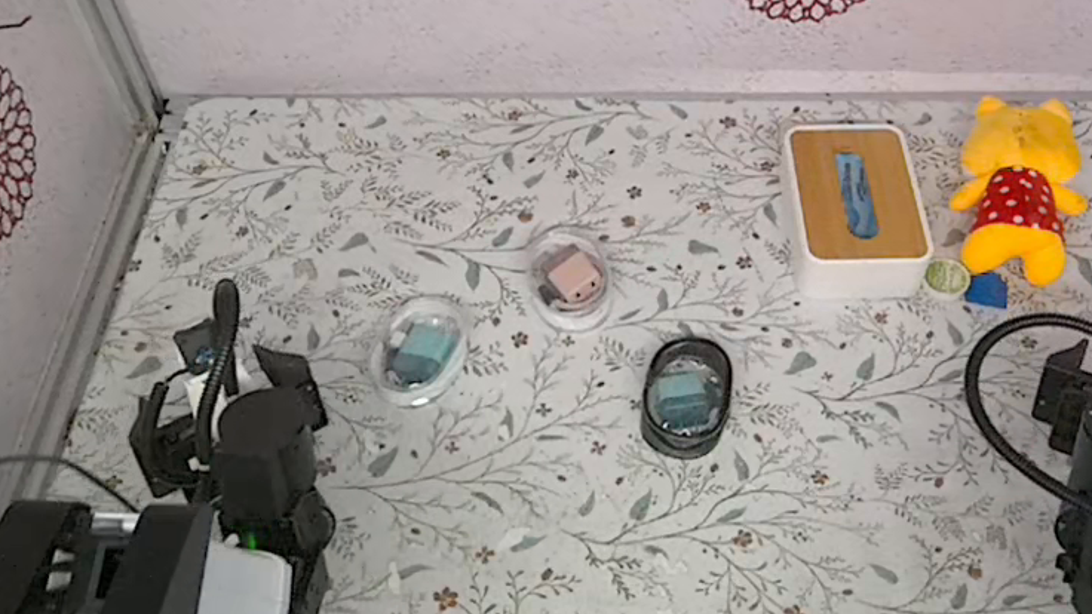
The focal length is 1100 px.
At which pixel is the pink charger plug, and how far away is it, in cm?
(573, 273), 106.0 cm
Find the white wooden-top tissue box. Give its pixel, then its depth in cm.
(856, 208), 110.4 cm
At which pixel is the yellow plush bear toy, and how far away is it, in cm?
(1023, 196), 106.2 cm
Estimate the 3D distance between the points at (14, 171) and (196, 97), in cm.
25.7
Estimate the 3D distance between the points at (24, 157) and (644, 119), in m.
0.620
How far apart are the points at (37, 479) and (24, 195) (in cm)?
26.7
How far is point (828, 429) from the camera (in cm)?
97.8
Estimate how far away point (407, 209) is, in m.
1.146
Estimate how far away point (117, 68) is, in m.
1.203
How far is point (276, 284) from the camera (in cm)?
108.4
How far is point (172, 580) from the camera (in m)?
0.490
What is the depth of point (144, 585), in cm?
48.8
